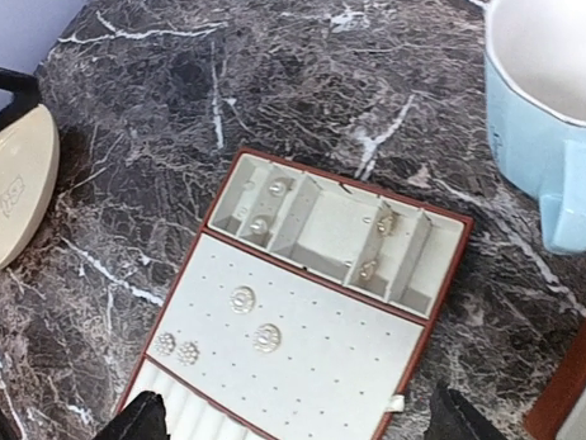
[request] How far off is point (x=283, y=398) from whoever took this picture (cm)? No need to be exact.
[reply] About 22 cm.
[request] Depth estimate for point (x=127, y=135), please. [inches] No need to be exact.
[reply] Close to 14 in.
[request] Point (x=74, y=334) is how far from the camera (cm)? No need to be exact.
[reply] Somewhere near 32 cm.
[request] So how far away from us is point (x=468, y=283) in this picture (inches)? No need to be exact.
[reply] 9 in.
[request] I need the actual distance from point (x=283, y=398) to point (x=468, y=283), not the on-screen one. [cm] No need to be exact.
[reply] Roughly 12 cm in a straight line.
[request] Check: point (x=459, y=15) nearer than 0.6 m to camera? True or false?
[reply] true
